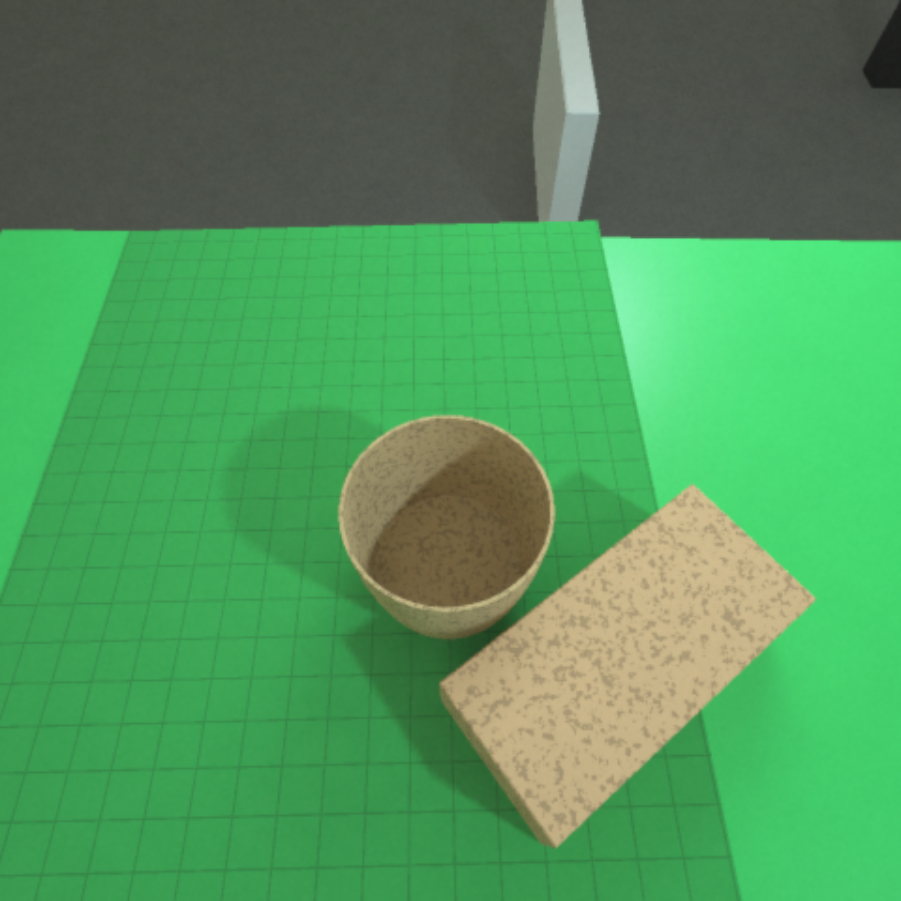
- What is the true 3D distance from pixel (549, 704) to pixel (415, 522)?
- 5.2 inches.
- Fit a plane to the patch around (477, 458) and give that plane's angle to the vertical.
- 5°.
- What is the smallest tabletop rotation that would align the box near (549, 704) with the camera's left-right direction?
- 37°.
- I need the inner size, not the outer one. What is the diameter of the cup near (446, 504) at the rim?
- 3.8 inches.
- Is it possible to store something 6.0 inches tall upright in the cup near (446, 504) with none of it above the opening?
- No.
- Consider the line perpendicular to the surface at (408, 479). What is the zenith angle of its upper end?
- 83°.
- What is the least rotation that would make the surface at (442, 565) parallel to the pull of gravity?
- 90°.
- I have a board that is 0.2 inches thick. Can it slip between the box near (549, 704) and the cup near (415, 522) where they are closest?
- Yes.
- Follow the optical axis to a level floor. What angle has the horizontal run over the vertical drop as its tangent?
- 30°.
